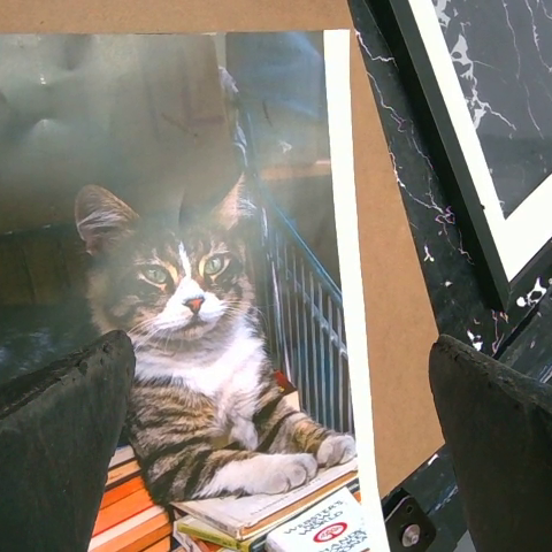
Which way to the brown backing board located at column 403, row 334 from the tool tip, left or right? right
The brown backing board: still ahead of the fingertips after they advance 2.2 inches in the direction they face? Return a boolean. true
